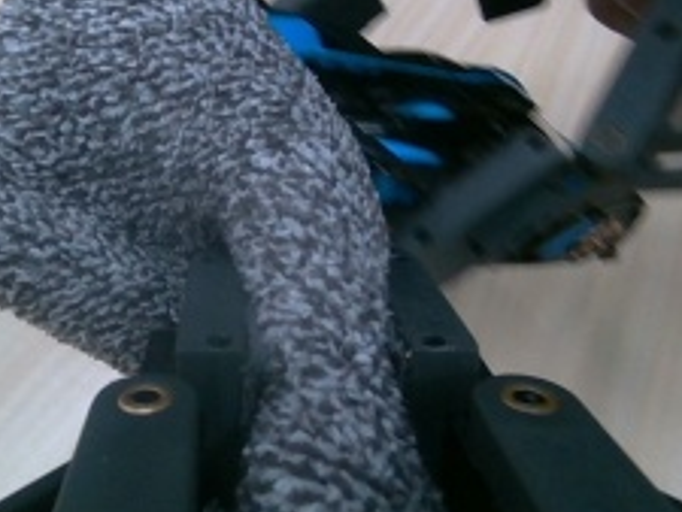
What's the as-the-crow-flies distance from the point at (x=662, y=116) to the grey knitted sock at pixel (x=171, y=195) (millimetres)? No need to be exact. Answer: 92
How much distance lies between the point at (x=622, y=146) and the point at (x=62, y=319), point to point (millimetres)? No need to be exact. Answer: 103
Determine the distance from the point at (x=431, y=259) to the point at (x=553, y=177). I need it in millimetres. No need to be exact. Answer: 27
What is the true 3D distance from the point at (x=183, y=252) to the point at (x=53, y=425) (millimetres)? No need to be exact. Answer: 124
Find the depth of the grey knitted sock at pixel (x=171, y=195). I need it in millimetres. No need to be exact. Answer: 93
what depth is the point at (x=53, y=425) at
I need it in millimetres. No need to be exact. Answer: 192
